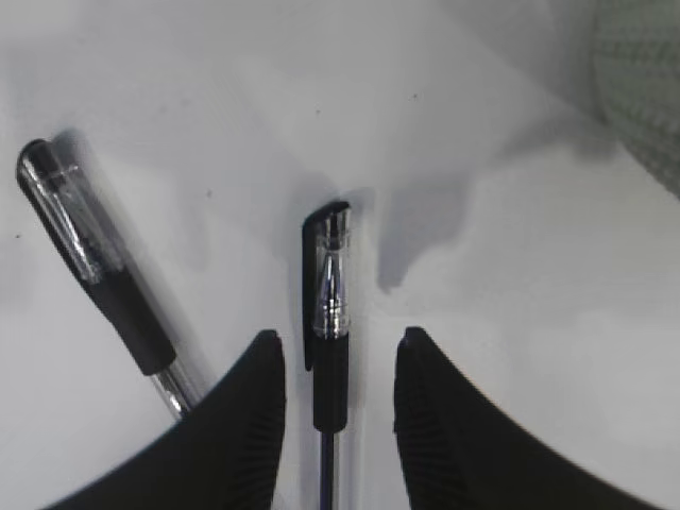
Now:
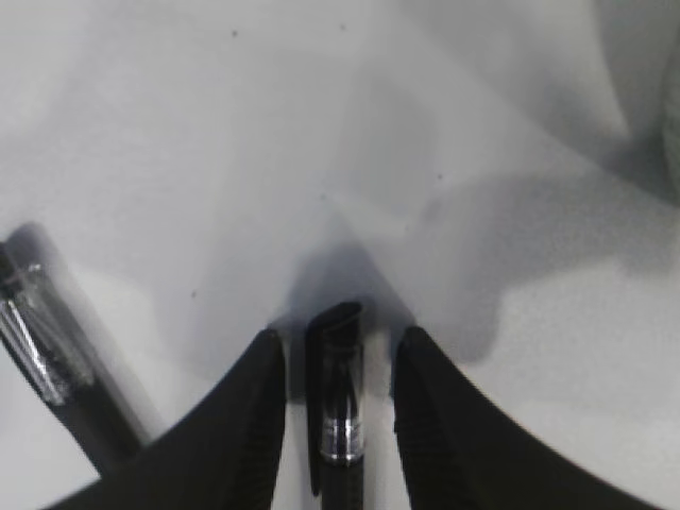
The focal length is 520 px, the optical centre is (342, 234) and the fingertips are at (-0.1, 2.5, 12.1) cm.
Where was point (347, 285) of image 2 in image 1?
[337, 183]
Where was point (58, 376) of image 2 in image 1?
[93, 259]
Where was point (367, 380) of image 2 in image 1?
[353, 261]
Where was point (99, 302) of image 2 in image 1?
[127, 200]
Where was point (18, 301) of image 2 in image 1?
[61, 194]
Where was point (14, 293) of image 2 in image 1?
[58, 187]
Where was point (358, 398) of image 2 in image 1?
[345, 280]
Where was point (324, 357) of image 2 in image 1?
[317, 245]
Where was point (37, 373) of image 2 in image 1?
[76, 254]
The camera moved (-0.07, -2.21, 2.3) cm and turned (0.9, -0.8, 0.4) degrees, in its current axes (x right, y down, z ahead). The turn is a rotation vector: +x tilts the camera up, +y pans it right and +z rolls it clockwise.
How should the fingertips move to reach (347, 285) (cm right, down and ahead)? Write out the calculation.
In image 1: (337, 183)
Lens distortion: small
With the camera's turn undone = (337, 183) rotated by (-0.9, 0.8, -0.4) degrees = (344, 191)
Shift in y = 191 - 285 = -94 px
Pixels from centre = 191 - 234 = -43 px
Depth = (focal length · move down - pixels from centre · move ahead) / shift = (520 · (-2.21) - (-43) · 2.3) / (-94) = (-1149.2 - (-98.9)) / (-94) = -1050.3 / (-94) = 11.2 cm
Right of the camera = (x - centre x) · depth / focal length = (347 - 342) · 11.2 / 520 = 0.1 cm
Down from the camera = (y - centre y) · depth / focal length = (285 - 234) · 11.2 / 520 = 1.1 cm
Offset = (right, down, depth) - fingertips = (0.1, 1.1, 11.2) - (-0.1, 2.5, 12.1) = (0.2, -1.4, -0.9) cm
If I closed now, would that point be between the fingertips? maybe
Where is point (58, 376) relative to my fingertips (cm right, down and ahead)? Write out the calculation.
In image 1: (93, 259)
Lens distortion: small
With the camera's turn undone = (93, 259) rotated by (-0.9, 0.8, -0.4) degrees = (102, 269)
Shift in y = 269 - 376 = -107 px
Pixels from centre = 269 - 234 = 35 px
Depth = (focal length · move down - pixels from centre · move ahead) / shift = (520 · (-2.21) - 35 · 2.3) / (-107) = (-1149.2 - 80.5) / (-107) = -1229.7 / (-107) = 11.5 cm
Right of the camera = (x - centre x) · depth / focal length = (58 - 342) · 11.5 / 520 = -6.3 cm
Down from the camera = (y - centre y) · depth / focal length = (376 - 234) · 11.5 / 520 = 3.1 cm
Offset = (right, down, depth) - fingertips = (-6.3, 3.1, 11.5) - (-0.1, 2.5, 12.1) = (-6.2, 0.6, -0.6) cm
If I closed now, would that point be between the fingertips? no
